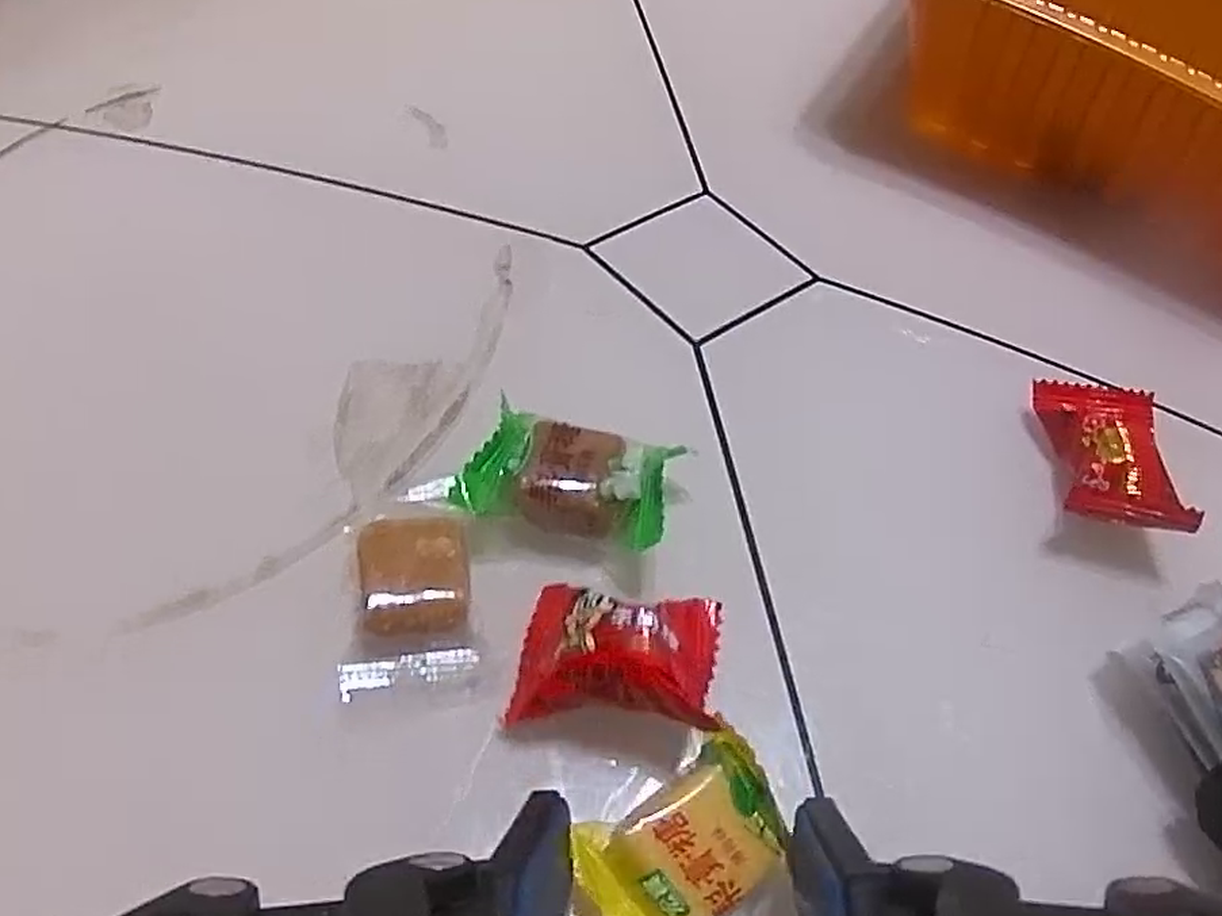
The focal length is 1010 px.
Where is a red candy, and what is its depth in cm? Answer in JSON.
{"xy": [616, 651], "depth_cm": 17.9}
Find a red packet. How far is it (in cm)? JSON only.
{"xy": [1111, 453], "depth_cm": 22.1}
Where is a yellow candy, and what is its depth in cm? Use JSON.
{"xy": [693, 870], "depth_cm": 16.8}
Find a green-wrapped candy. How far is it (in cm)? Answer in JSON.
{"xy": [569, 475], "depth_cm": 20.0}
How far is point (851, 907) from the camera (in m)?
0.11
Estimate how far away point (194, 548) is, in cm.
20.0
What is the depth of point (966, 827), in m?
0.19
